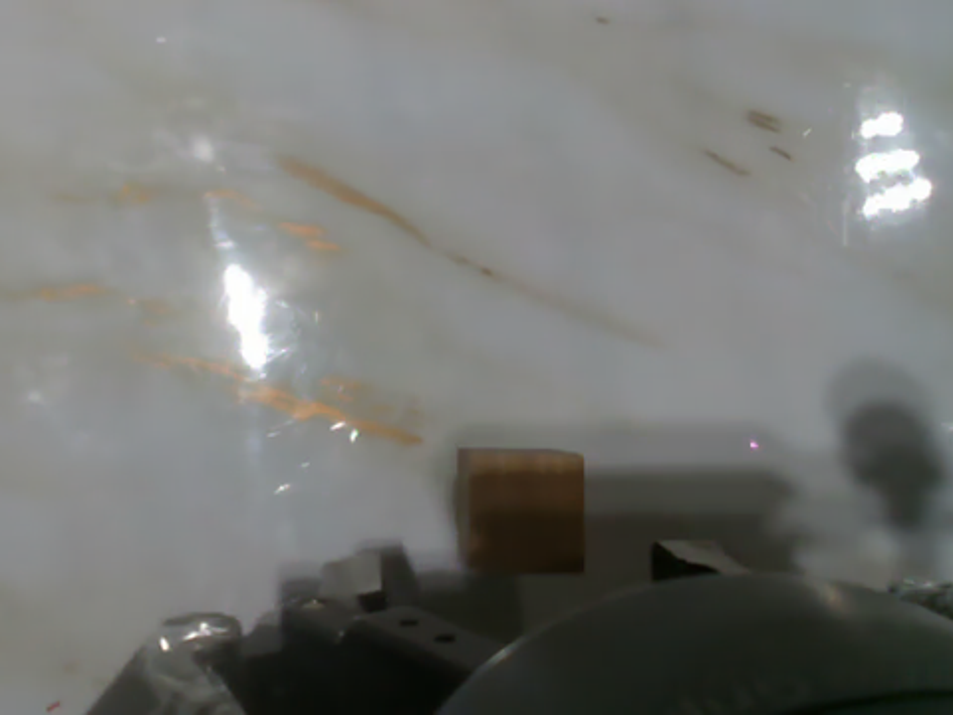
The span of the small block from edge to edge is 1.2 inches.
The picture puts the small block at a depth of 9.0 inches.
